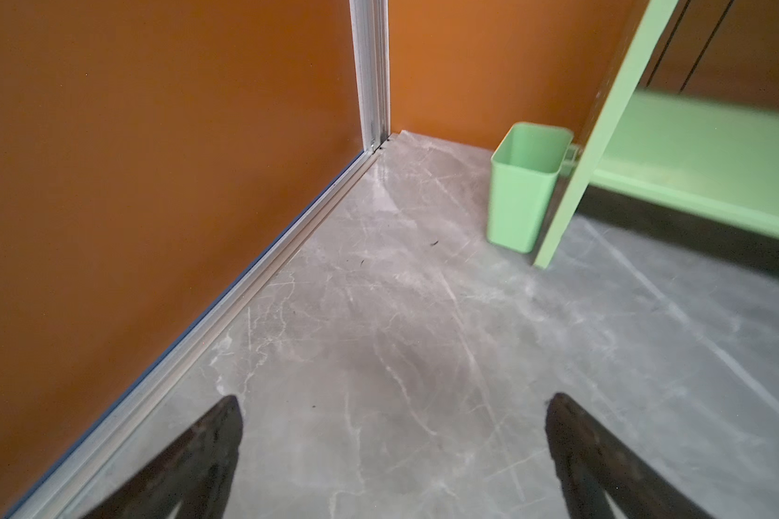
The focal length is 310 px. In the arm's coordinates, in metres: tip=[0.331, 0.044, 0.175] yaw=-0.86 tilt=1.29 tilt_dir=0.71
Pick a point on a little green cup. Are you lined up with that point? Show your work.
Little green cup: pixel (524, 186)
Where the gripper would land if lowered vertically: (393, 514)
Offset right in the image ≈ 0.122 m
Offset up in the image ≈ 0.205 m
Image right, in the arm's axes = (cos(yaw), sin(yaw)) = (cos(-0.86), sin(-0.86)) = (0.652, -0.758)
Image up, in the arm's axes = (-sin(yaw), cos(yaw)) = (0.758, 0.652)
Move = offset right * image right + offset up * image up = 0.122 * (0.652, -0.758) + 0.205 * (0.758, 0.652) = (0.235, 0.041) m
Target = tip + move = (0.331, 0.044) + (0.235, 0.041) = (0.566, 0.085) m
Length of the move = sqrt(0.235^2 + 0.041^2) = 0.239 m
Lined up (within 0.02 m)? 0.239 >= 0.02, so no
